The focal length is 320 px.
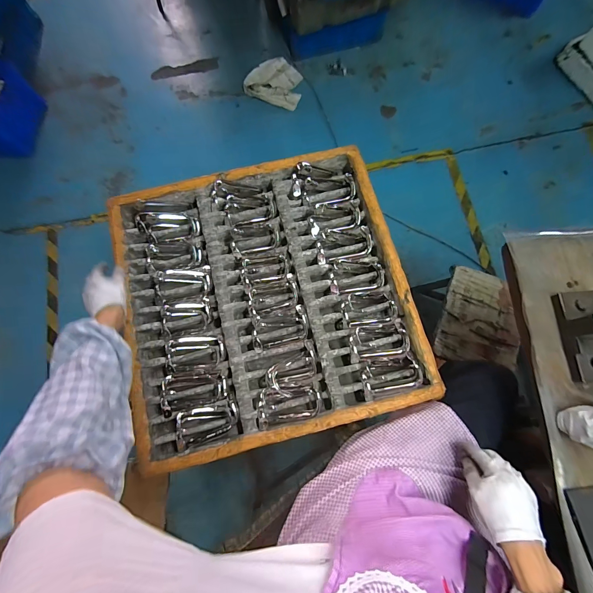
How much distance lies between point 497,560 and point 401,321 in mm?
373

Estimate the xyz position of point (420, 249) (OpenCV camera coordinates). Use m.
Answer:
(0.550, -0.208, 1.419)

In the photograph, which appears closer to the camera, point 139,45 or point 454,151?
point 454,151

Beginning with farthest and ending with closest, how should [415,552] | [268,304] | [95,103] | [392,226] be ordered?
[95,103] > [392,226] > [268,304] > [415,552]

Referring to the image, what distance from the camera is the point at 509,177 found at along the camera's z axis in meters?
1.510

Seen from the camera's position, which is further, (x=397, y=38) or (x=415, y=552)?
(x=397, y=38)

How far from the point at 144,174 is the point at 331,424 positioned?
1.488 metres

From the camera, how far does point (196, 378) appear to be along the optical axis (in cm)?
66.0

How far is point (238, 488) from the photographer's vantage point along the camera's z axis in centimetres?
117.3

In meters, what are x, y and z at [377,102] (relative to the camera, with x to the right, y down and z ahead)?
(0.402, -0.962, 1.583)

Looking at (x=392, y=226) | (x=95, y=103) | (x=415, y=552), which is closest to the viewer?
(x=415, y=552)

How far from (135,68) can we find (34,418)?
79.17 inches

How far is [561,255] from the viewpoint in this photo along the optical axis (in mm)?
530

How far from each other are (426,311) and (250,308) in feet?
3.058

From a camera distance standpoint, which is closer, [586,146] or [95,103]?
[586,146]

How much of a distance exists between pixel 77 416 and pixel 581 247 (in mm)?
779

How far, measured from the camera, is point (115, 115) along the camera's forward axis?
1.625 metres

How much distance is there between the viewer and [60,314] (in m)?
1.409

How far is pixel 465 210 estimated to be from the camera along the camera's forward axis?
144.8 centimetres

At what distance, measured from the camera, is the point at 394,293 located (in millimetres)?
650

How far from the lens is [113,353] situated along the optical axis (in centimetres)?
47.4

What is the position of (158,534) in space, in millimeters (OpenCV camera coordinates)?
(-115, 199, 267)

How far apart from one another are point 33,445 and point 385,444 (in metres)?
0.476
